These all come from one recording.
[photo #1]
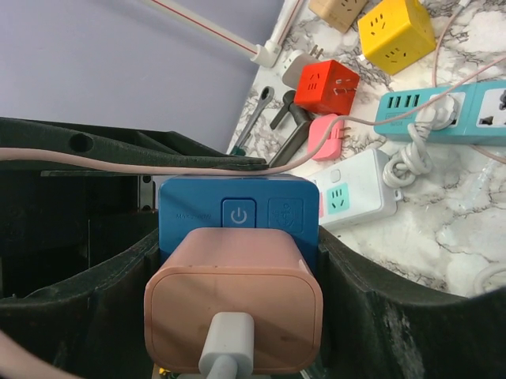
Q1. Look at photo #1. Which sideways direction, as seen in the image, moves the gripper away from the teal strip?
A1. Left.

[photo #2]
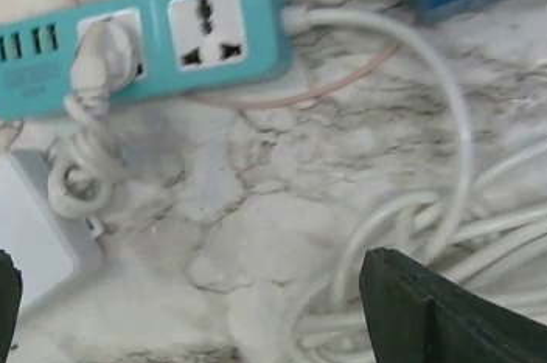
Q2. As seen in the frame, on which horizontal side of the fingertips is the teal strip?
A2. Left.

